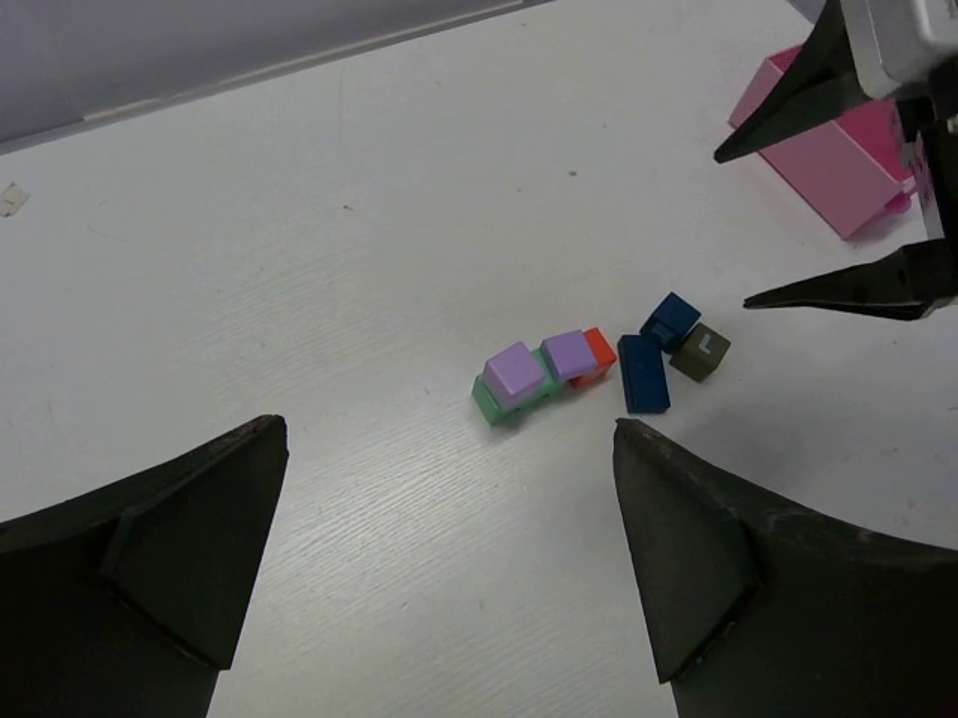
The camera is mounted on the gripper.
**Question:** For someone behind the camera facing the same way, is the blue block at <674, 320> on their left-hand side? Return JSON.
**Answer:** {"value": "no"}

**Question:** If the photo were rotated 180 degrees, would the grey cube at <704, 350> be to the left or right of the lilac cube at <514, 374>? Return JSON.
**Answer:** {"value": "left"}

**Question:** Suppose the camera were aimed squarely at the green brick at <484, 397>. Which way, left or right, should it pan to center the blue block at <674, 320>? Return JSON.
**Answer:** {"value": "right"}

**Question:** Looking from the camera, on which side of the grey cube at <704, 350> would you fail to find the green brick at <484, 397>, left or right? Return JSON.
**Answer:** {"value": "right"}

